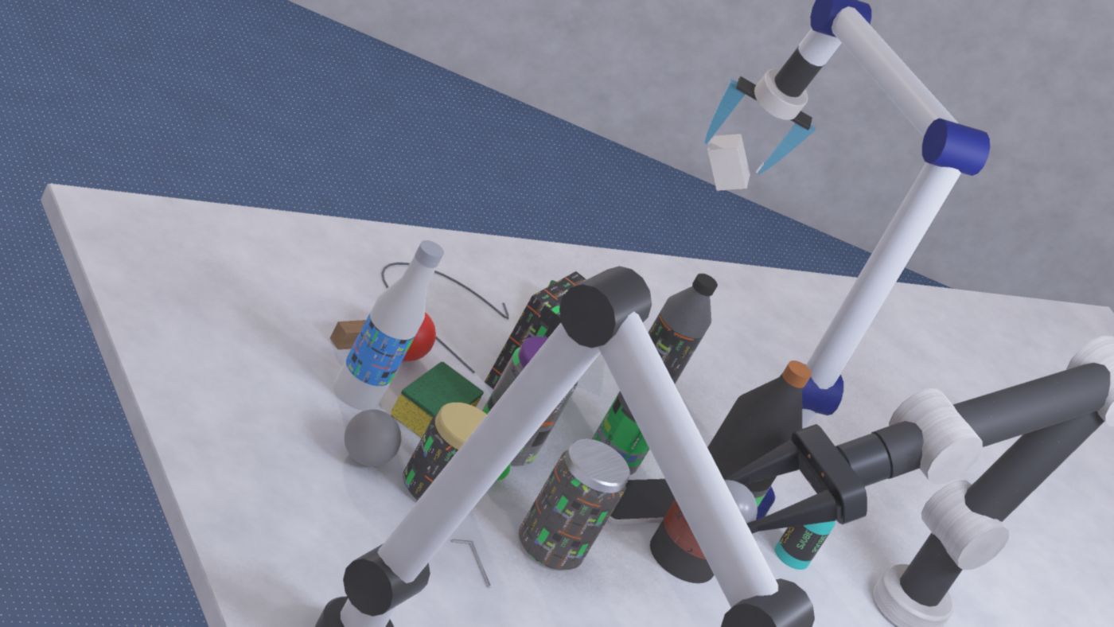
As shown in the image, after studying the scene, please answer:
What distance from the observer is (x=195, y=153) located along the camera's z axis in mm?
5609

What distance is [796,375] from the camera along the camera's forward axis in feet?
11.479

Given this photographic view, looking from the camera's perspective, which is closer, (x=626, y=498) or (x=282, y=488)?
(x=282, y=488)

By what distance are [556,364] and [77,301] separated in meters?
2.253

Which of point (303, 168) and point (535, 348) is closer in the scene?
point (535, 348)

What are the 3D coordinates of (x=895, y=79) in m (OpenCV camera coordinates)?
(0.410, -0.284, 3.665)

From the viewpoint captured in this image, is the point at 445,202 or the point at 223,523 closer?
the point at 223,523

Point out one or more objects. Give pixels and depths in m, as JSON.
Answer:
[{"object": "jar", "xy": [574, 504], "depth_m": 3.484}]

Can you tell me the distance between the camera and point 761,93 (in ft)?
12.983

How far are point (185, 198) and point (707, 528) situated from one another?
2.739 metres

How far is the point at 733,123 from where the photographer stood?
6289 mm

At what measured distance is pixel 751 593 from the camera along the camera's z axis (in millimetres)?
2879

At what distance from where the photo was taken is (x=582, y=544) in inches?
138.66

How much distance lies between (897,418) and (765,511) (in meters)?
0.365

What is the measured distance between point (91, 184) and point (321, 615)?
227.3 cm

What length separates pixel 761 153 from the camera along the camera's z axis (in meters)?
6.323

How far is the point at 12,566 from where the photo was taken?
4.527m

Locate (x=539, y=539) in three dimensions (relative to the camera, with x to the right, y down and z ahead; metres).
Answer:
(-0.020, 0.263, 3.522)
